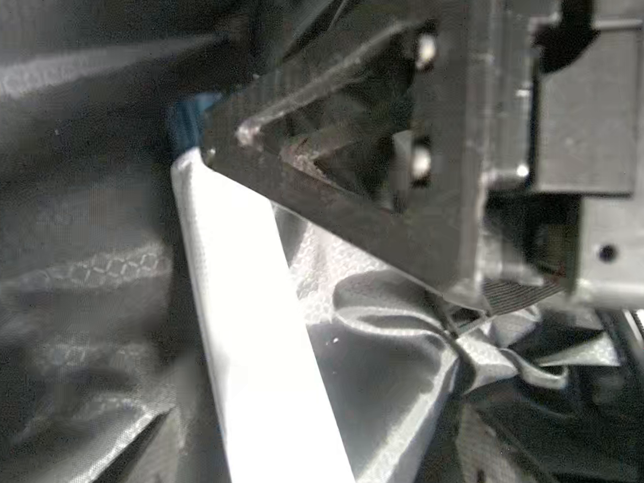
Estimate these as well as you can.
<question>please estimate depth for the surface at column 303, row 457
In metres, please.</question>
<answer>0.138 m</answer>
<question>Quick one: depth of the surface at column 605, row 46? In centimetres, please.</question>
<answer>6.7 cm</answer>
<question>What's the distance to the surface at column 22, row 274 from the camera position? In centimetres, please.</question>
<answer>11.7 cm</answer>
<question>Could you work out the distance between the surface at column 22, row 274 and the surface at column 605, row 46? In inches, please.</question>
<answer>6.3 in</answer>
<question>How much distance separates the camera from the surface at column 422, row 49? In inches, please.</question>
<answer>3.1 in</answer>
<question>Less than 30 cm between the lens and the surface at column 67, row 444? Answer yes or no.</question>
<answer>yes</answer>
